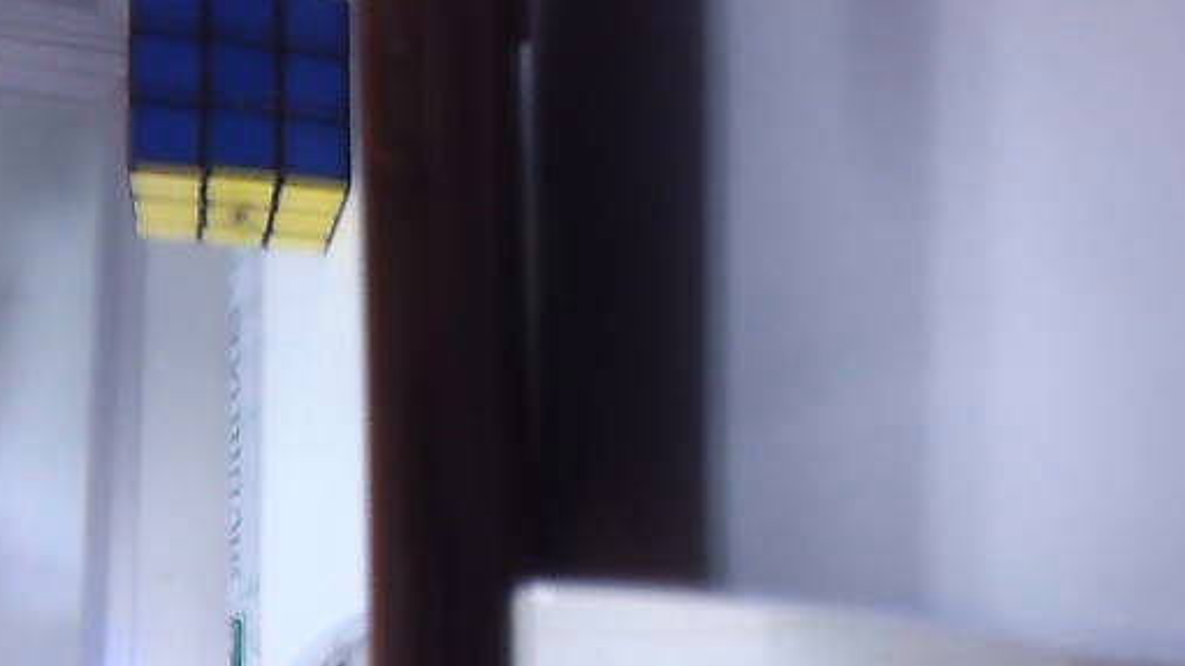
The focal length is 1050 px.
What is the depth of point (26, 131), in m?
0.796
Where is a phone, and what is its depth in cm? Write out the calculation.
Location: (441, 507)
Opposite edges: (369, 480), (520, 480)
Apparent size = 520 - 369 = 151 px
Real size ~ 1.0 cm
Distance = focal length * real size / apparent size = 1050 * 1.0 / 151 = 7.0 cm
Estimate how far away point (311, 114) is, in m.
0.295
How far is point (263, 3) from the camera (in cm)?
29.4
